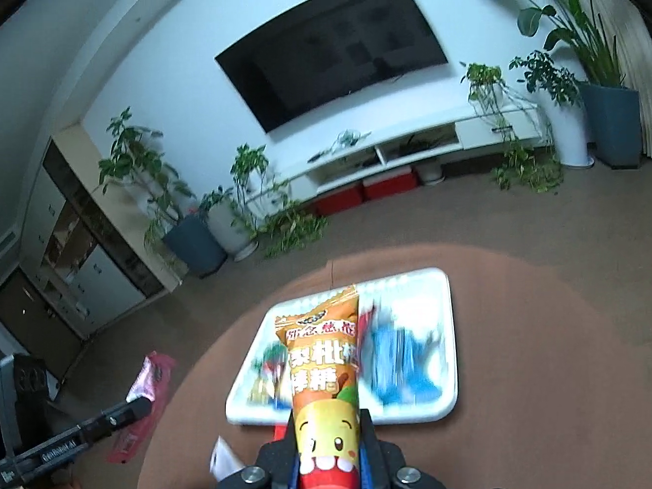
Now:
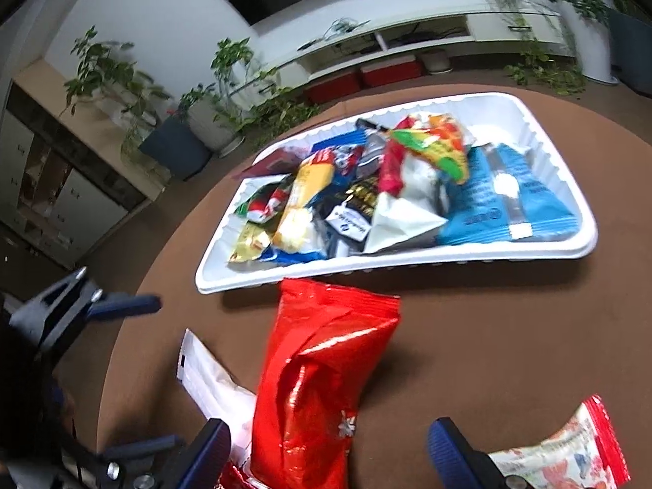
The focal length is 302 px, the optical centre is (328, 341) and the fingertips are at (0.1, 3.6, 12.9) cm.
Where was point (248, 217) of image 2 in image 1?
[261, 373]
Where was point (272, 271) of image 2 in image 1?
[272, 415]
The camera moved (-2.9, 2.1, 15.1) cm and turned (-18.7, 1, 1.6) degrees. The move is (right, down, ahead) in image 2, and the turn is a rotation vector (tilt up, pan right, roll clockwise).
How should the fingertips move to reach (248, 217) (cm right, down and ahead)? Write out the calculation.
In image 1: (261, 373)
Lens distortion: too large to triangulate
Depth by eye ≈ 24.9 cm
Right of the camera ≈ -7.2 cm
Down from the camera ≈ -11.1 cm
Offset = (right, down, depth) - fingertips = (-7.2, -11.1, 24.9) - (0.1, 3.6, 12.9) = (-7.3, -14.7, 12.0) cm
Is that point where the fingertips would close? no
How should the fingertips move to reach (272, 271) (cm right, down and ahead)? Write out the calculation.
In image 1: (272, 415)
Lens distortion: too large to triangulate
Depth by eye ≈ 19.8 cm
Right of the camera ≈ -3.8 cm
Down from the camera ≈ -4.7 cm
Offset = (right, down, depth) - fingertips = (-3.8, -4.7, 19.8) - (0.1, 3.6, 12.9) = (-3.9, -8.3, 6.9) cm
Is that point where the fingertips would close? no
